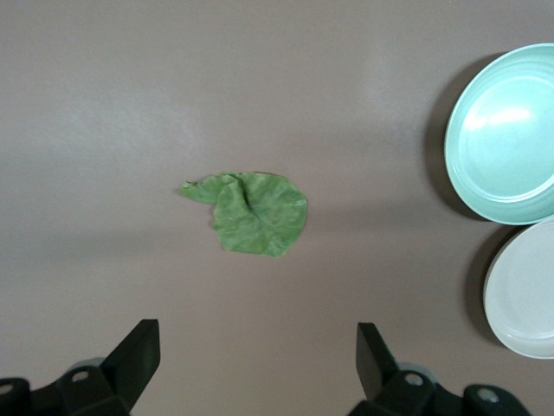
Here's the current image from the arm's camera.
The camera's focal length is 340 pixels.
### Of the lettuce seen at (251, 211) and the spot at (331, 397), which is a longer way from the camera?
spot at (331, 397)

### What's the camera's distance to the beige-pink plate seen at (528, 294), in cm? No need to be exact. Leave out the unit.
43

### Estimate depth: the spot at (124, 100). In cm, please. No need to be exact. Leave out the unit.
37

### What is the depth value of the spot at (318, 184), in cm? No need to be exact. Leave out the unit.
40

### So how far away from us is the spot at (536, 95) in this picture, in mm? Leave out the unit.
380

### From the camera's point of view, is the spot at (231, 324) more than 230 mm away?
yep

